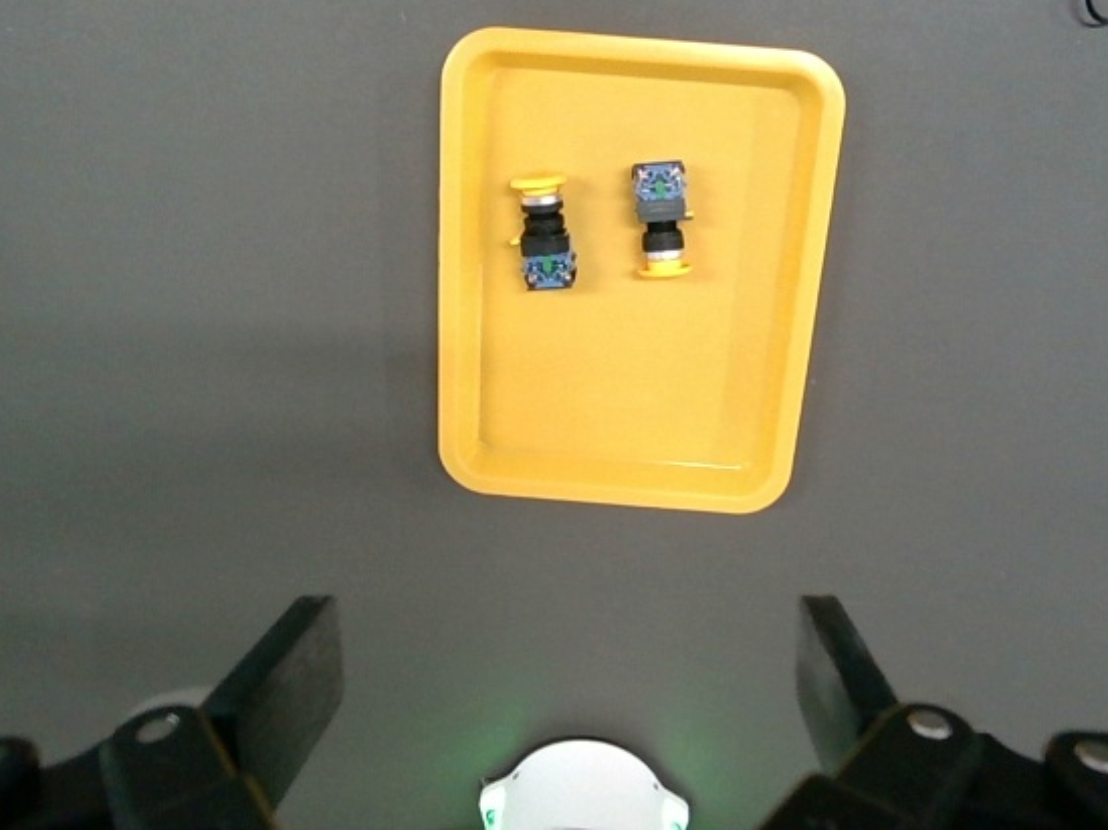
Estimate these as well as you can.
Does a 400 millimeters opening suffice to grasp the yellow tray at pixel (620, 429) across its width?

yes

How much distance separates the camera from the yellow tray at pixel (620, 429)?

approx. 0.609 meters

